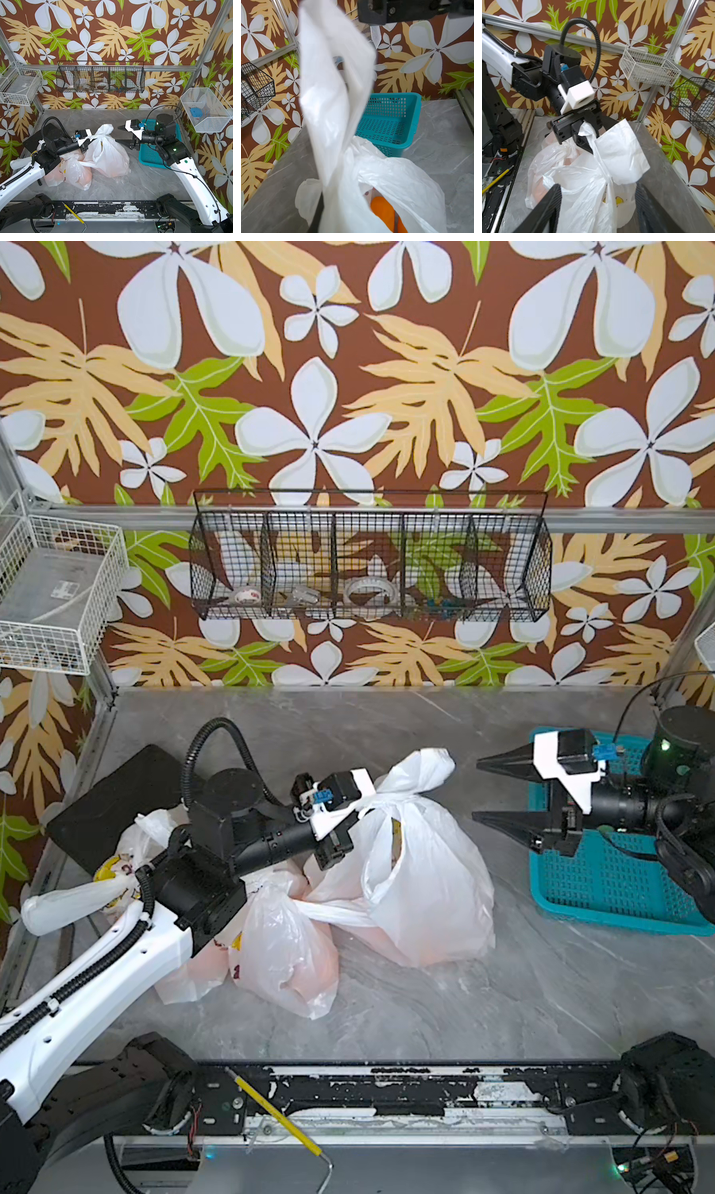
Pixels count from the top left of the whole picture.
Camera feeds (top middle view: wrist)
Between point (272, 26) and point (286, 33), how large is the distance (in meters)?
0.08

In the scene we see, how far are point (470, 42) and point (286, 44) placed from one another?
2.612 feet

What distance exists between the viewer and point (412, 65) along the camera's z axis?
25.30 inches

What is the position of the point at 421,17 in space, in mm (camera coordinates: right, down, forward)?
(68, -101, 160)

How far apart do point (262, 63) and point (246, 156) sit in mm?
375

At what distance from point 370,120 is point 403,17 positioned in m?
0.49

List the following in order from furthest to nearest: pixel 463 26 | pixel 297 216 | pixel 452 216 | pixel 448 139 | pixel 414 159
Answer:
pixel 463 26 > pixel 448 139 > pixel 414 159 > pixel 297 216 > pixel 452 216

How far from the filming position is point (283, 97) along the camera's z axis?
628mm

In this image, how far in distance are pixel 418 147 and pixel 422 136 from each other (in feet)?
0.17

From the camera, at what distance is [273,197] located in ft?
1.38

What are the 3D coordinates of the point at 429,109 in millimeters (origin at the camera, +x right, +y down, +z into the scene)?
(288, -26, 613)

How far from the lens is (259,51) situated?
1.649 feet

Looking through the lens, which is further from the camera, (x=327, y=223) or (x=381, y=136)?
(x=381, y=136)

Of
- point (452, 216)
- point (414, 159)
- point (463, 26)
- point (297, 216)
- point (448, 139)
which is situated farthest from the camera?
point (463, 26)

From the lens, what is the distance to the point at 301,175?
473 mm

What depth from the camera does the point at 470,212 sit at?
1.110 feet

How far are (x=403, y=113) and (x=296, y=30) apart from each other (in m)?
0.68

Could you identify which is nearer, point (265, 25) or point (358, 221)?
point (358, 221)

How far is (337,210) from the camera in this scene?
67mm

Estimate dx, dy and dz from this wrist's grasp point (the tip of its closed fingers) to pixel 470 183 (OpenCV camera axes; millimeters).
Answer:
(286, 103, 290)

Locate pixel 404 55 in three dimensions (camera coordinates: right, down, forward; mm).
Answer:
(194, -251, 621)

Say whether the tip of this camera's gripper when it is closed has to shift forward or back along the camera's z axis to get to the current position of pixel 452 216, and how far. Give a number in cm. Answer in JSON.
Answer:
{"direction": "forward", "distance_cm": 24.1}

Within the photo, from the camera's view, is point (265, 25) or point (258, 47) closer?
point (258, 47)

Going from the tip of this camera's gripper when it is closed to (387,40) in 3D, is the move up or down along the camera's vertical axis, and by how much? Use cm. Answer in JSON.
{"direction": "up", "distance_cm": 35.6}

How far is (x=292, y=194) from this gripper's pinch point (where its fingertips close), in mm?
439

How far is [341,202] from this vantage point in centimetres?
6.9

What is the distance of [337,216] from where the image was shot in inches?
2.52
